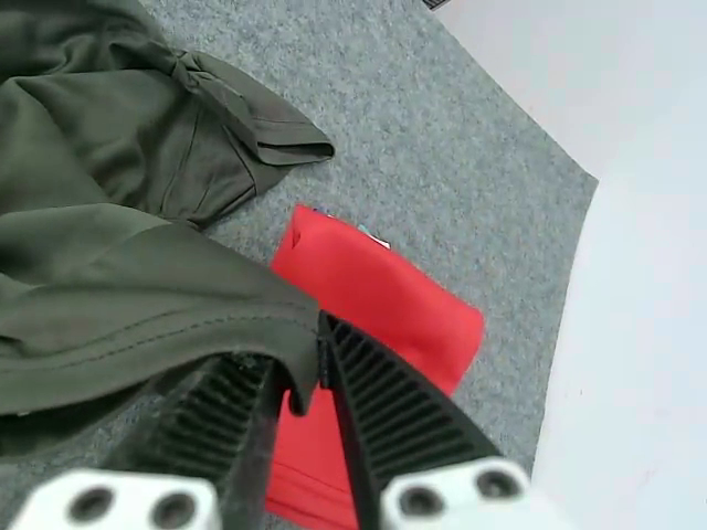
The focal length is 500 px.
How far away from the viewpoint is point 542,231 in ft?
1.847

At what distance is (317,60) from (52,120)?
0.206 meters

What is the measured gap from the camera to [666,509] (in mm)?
423

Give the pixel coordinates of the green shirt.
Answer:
[112, 277]

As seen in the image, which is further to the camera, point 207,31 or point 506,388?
point 506,388

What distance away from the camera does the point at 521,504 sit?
0.073 m

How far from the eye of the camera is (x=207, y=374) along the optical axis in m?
0.106

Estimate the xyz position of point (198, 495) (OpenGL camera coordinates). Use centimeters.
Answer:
(-2.2, -3.4, -7.3)

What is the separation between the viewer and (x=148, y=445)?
0.085 meters

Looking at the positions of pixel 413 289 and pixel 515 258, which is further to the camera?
pixel 515 258

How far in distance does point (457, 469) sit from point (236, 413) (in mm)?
43

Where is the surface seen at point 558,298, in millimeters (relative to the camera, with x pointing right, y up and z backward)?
(240, -45, -571)

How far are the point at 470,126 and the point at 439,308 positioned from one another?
25.2cm

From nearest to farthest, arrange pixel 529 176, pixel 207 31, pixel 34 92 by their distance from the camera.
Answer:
pixel 34 92 → pixel 207 31 → pixel 529 176

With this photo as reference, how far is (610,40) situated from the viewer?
2.347 feet

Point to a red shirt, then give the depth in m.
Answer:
(376, 299), 0.318 m

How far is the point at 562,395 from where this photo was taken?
0.538 metres

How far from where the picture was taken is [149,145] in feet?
1.037

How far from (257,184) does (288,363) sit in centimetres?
25.6
